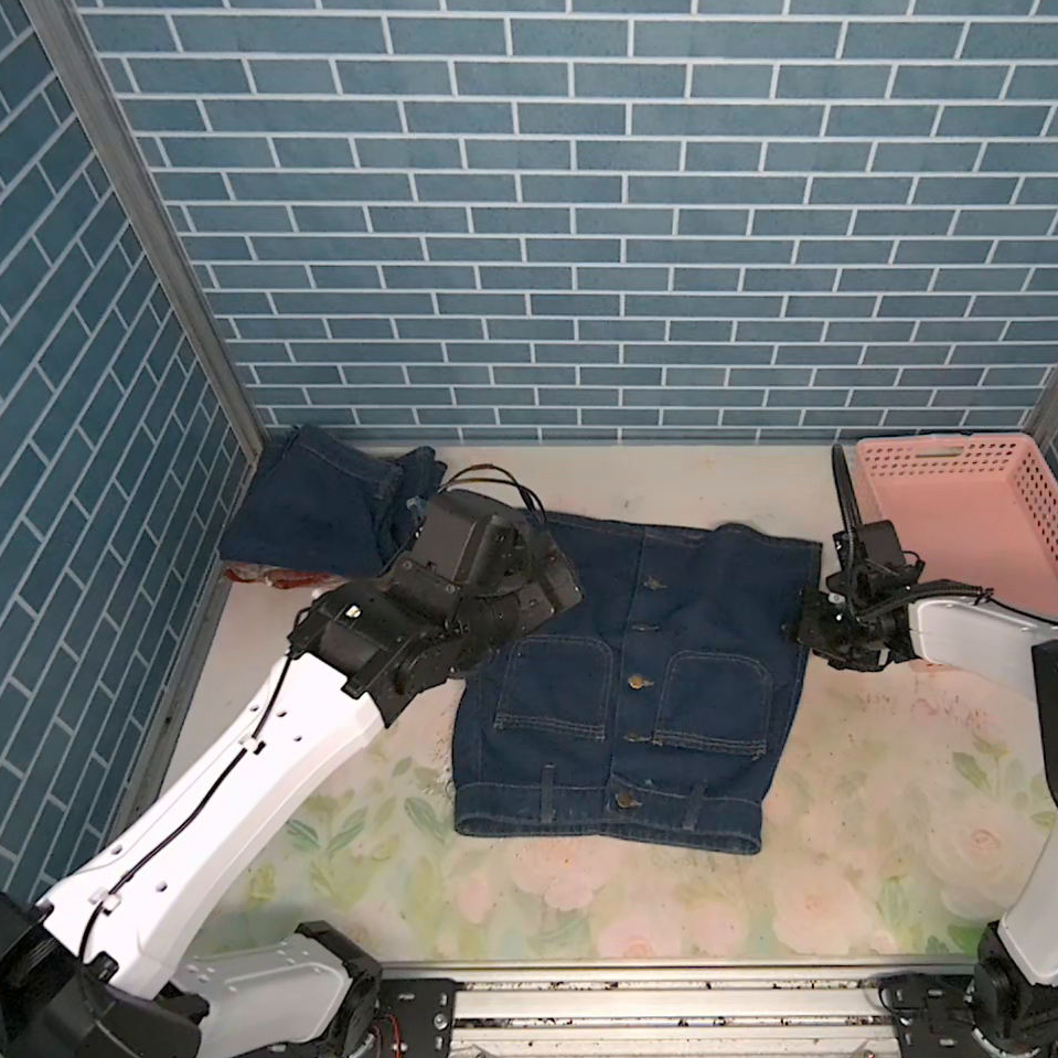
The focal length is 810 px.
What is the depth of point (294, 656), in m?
0.488
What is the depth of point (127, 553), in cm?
94.8
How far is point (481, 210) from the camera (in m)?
0.986
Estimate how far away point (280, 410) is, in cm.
123.6
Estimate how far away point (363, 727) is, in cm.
48.9
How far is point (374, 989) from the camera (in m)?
0.672
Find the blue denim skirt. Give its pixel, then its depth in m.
(316, 503), 1.060 m
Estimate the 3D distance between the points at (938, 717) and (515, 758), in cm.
49.8
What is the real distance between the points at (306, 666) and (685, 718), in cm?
54.8
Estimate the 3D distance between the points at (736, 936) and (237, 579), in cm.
75.3
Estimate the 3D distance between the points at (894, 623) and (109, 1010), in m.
0.625
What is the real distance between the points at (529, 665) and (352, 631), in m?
0.500
